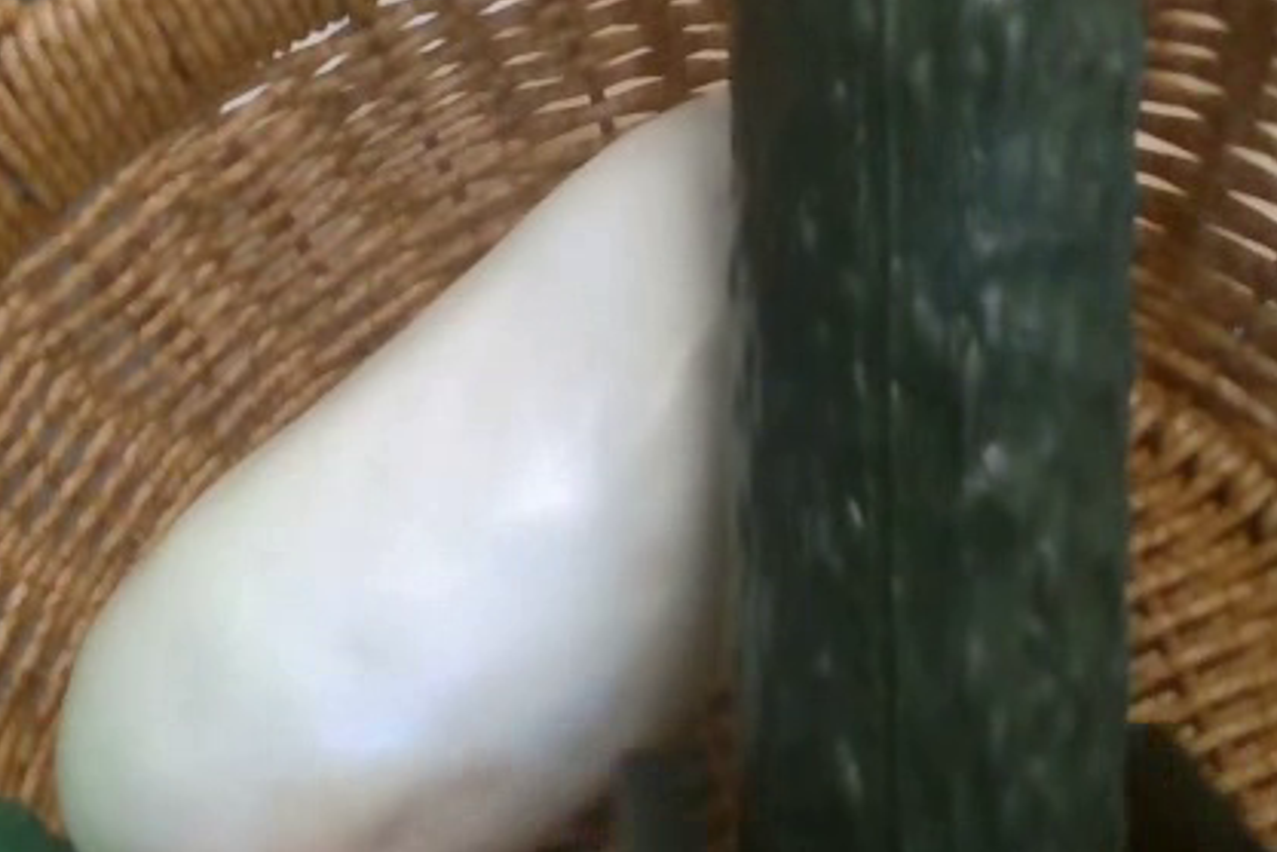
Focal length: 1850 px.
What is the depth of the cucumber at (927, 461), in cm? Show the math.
Actual size ≈ 3.4 cm
Opposite edges: (745, 459), (1125, 464)
Size in pixels = √((1125 - 745)² + (464 - 459)²) = 380 px
Depth = focal length × actual size / size in pixels = 1850 × 3.4 / 380 = 16.6 cm
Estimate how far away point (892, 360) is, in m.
0.165
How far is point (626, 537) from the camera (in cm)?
19.8
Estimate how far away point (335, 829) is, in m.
0.199
